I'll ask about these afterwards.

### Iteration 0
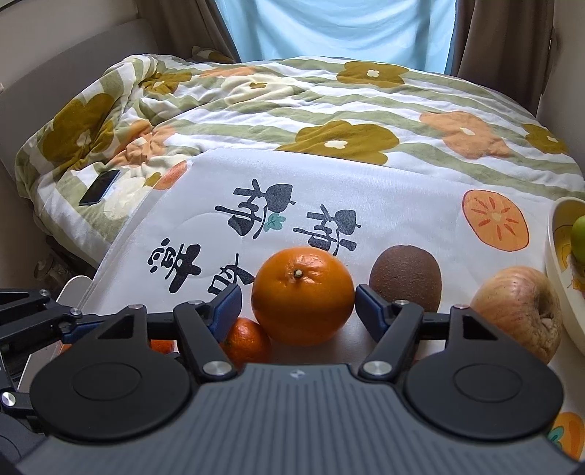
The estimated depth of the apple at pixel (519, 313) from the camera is 98 millimetres.

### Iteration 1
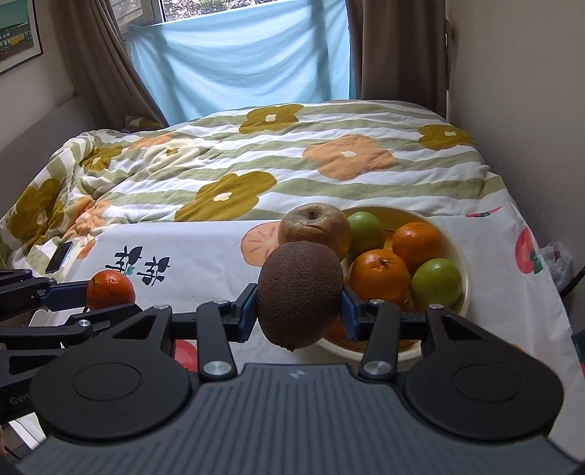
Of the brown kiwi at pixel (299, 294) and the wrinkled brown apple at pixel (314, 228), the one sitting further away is the wrinkled brown apple.
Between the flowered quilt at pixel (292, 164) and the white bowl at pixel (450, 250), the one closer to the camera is the white bowl.
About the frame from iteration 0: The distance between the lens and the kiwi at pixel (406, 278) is 150 millimetres.

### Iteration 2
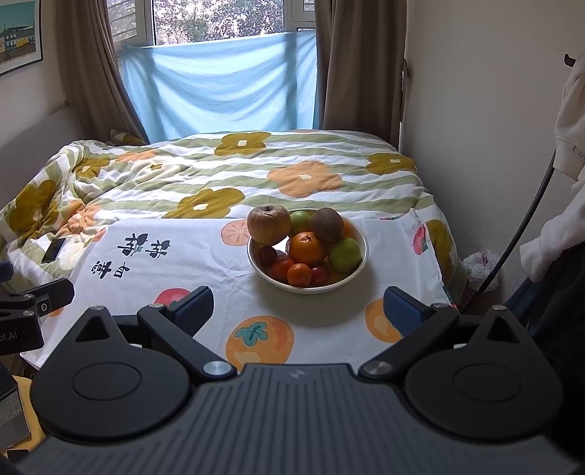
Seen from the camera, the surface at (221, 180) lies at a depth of 1042 millimetres.
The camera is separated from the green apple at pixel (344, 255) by 408 millimetres.
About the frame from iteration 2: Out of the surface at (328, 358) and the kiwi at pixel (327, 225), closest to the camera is the surface at (328, 358).
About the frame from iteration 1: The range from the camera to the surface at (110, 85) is 1250 millimetres.
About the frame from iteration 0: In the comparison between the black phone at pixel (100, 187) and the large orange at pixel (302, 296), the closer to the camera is the large orange.
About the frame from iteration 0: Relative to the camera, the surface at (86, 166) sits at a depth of 639 millimetres.
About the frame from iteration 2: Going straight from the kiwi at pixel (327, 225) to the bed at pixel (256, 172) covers 727 millimetres.
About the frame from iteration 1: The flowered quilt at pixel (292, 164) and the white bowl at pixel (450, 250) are 620 millimetres apart.
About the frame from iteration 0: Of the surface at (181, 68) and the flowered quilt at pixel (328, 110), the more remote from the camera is the surface at (181, 68).
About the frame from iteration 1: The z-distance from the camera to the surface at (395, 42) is 1052 millimetres.
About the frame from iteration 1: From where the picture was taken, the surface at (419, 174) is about 724 millimetres away.
